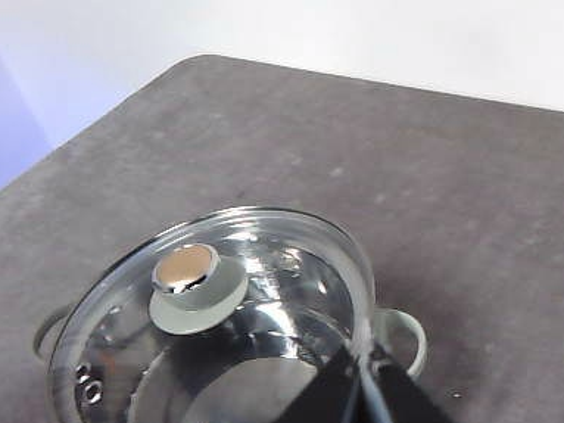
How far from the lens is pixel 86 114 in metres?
1.537

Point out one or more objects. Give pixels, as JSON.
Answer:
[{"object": "lid", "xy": [211, 336]}]

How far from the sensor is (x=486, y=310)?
23.38 inches

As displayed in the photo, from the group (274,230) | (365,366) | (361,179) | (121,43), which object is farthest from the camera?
(121,43)

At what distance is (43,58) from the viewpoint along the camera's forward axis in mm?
1485

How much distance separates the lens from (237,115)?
0.961m

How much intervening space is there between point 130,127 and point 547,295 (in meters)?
0.651

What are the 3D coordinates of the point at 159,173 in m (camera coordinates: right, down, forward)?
(-0.158, -0.050, 0.896)

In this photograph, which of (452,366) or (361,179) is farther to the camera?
(361,179)

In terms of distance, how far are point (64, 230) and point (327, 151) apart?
1.100 feet

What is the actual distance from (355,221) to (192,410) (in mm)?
271

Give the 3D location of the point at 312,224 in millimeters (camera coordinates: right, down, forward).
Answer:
(24, 10, 524)

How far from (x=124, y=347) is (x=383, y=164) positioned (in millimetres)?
389

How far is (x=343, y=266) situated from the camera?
49.9 cm

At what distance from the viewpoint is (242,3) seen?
40.28 inches

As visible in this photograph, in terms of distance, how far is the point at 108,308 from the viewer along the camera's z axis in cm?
52.9

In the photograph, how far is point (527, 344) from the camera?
55.5 cm

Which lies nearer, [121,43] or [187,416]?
[187,416]
